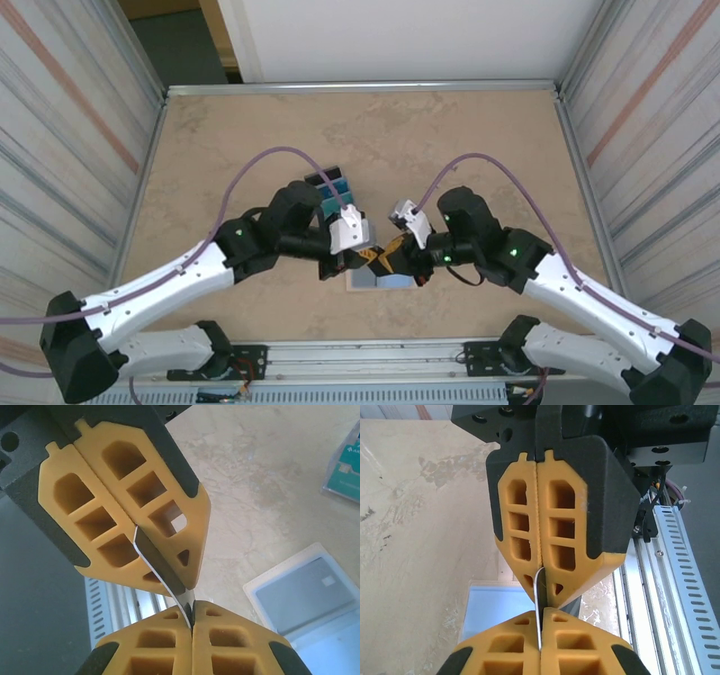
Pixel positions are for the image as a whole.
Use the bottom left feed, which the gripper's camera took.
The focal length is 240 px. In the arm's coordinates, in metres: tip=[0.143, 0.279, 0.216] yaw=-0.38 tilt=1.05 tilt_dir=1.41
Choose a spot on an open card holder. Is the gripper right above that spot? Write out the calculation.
Open card holder: at (346, 644)
Spot straight below the gripper: (263, 650)
Error right in the image ≈ 0.079 m
Error up in the image ≈ 0.002 m
Image right, in the arm's axes = (cos(yaw), sin(yaw)) = (cos(-0.38), sin(-0.38)) = (0.929, -0.371)
Image up, in the arm's axes = (-sin(yaw), cos(yaw)) = (0.371, 0.929)
Move = error right × image right + error up × image up = 0.079 × (0.929, -0.371) + 0.002 × (0.371, 0.929) = (0.074, -0.027) m
Goal = tip + move = (0.143, 0.279) + (0.074, -0.027) = (0.217, 0.252) m
Distance to move = √(0.074² + (-0.027)²) = 0.079 m
Lined up (within 0.02 m)? 0.079 ≥ 0.02, so no
